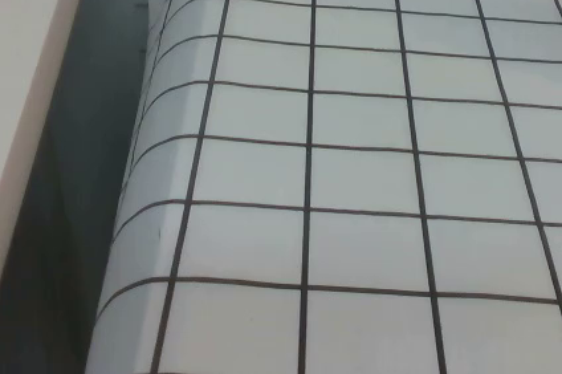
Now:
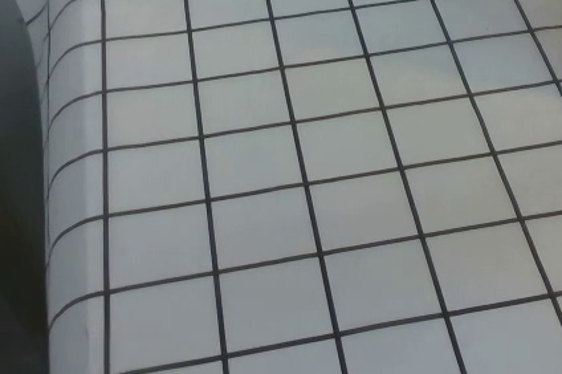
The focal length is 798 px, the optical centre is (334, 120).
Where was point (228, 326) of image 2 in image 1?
[313, 261]
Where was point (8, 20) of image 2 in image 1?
[128, 5]
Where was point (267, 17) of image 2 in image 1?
[393, 10]
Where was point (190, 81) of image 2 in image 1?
[307, 45]
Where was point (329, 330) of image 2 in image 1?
[424, 289]
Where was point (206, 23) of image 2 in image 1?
[331, 4]
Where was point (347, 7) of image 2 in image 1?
[477, 16]
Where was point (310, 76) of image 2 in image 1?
[432, 65]
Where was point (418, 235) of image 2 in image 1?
[534, 222]
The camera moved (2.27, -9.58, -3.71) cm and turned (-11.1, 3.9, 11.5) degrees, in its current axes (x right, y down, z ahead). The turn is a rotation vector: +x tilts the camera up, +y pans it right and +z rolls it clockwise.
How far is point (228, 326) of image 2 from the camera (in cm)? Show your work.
Match in image 1: (313, 261)
Lens distortion: small
Corrected for the turn = (313, 261) rotated by (11.1, -3.9, -11.5) degrees = (272, 113)
Disparity in y = 113 - 326 = -213 px
Pixels from centre = 113 - 120 = -7 px
Depth = (focal length * move down - pixels from centre * move ahead) / disparity = (798 * (-9.58) - (-7) * (-3.71)) / (-213) = (-7644.84 - 25.97) / (-213) = -7670.81 / (-213) = 36.0 cm
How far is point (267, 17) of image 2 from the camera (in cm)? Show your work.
Match in image 1: (393, 10)
Lens distortion: small
Corrected for the turn = (393, 10) rotated by (11.1, -3.9, -11.5) degrees = (300, -157)
Disparity in y = -157 - 17 = -174 px
Pixels from centre = -157 - 120 = -277 px
Depth = (focal length * move down - pixels from centre * move ahead) / disparity = (798 * (-9.58) - (-277) * (-3.71)) / (-174) = (-7644.84 - 1027.67) / (-174) = -8672.51 / (-174) = 49.8 cm
